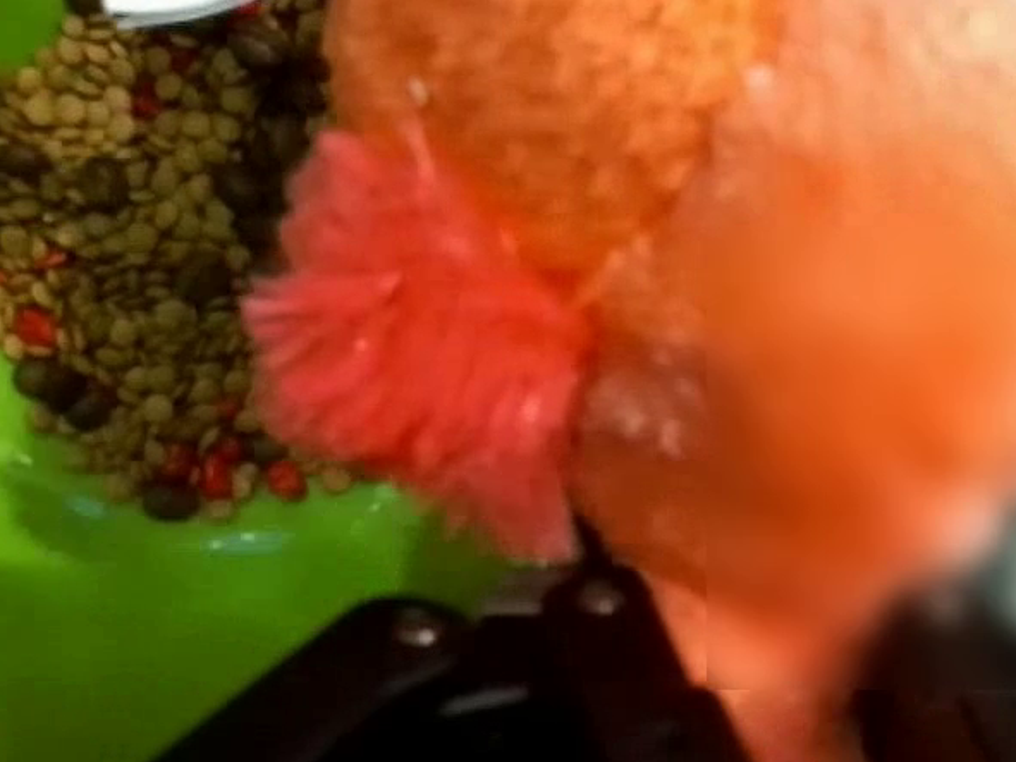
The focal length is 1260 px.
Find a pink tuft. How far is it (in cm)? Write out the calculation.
Location: (416, 336)
Opposite edges: (379, 474), (501, 231)
Size in the image = sqrt((501 - 379)^2 + (474 - 231)^2) = 272 px
Actual size ≈ 2.6 cm
Depth = focal length * actual size / size in the image = 1260 * 2.6 / 272 = 12.0 cm
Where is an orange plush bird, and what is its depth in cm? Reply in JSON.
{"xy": [700, 296], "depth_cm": 11.3}
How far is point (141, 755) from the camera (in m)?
0.19
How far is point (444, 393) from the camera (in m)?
0.12
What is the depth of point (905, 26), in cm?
10.4
